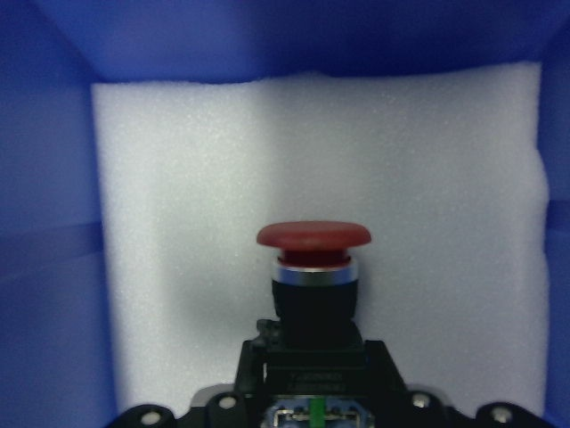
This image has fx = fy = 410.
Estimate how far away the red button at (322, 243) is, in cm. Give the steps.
Physical span ≈ 3.5 cm
Edge pixels: (260, 243), (364, 243)
Apparent span = 364 − 260 = 104 px
Depth = focal length × physical span / apparent span = 410 × 3.5 / 104 = 13.8 cm
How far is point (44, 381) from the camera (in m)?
0.13
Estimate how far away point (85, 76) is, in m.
0.15
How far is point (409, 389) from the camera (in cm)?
12.5
